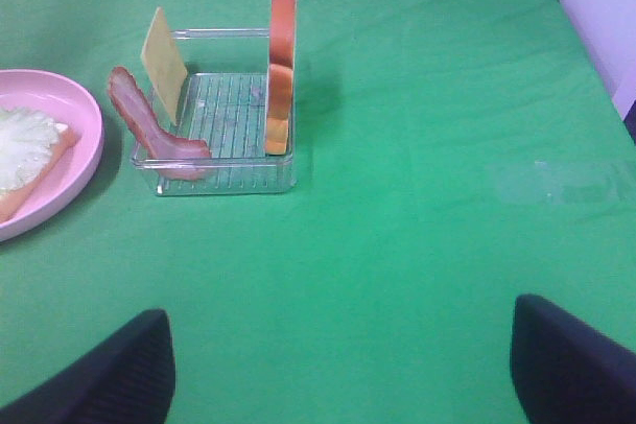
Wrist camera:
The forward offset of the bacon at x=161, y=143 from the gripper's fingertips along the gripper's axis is 13 inches.
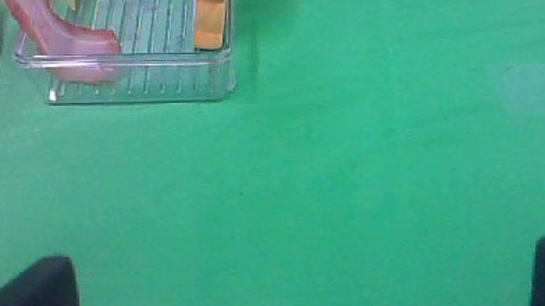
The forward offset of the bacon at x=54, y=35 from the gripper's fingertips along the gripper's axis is 13 inches.
